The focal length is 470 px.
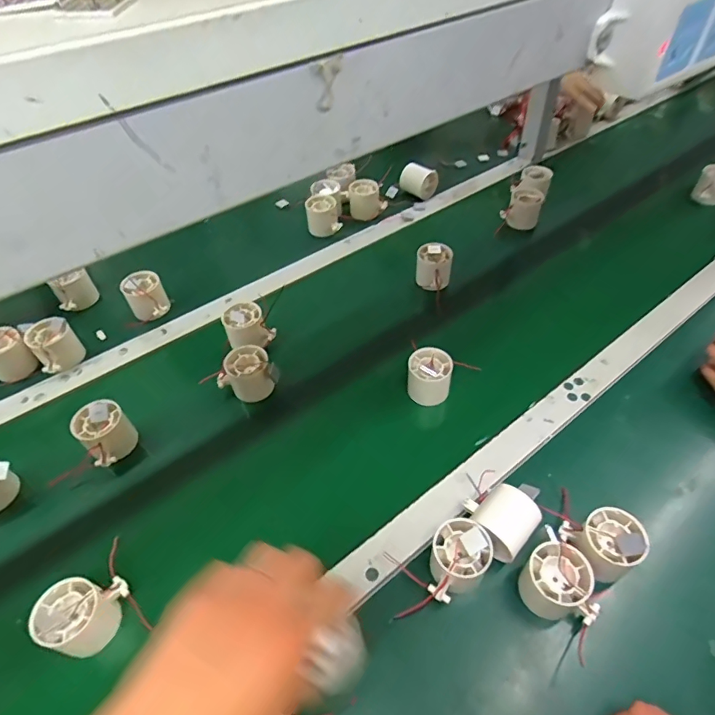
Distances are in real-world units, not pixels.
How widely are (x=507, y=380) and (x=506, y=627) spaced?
3.232 ft

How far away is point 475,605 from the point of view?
0.465 meters

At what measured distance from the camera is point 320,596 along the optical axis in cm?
34.8

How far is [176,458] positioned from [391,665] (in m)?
0.350

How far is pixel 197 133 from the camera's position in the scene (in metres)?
0.154

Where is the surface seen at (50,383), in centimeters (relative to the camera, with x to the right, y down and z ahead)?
(-41.3, 3.5, 65.0)

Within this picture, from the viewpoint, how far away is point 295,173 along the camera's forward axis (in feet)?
0.597

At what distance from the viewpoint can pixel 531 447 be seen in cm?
55.4

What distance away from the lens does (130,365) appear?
2.082 ft

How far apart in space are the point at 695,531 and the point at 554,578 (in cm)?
19.0

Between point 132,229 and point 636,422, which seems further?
point 636,422

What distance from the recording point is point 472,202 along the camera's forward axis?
0.918 metres

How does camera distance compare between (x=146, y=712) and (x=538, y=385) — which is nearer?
(x=146, y=712)

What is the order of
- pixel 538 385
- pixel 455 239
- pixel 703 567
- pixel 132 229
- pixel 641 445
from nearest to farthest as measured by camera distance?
pixel 132 229 < pixel 703 567 < pixel 641 445 < pixel 455 239 < pixel 538 385

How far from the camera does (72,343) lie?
67.8 cm

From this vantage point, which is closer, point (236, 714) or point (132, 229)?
point (132, 229)

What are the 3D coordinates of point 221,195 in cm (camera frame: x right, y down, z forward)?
(-4.8, -5.8, 17.0)

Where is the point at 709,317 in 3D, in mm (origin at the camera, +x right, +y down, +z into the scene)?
(507, -57, 664)

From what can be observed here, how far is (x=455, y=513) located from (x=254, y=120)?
0.444 metres

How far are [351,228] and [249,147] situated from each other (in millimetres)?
699

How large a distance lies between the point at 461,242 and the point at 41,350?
799 millimetres

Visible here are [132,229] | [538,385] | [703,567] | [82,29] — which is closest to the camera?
[82,29]

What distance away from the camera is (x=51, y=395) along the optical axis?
0.640 meters
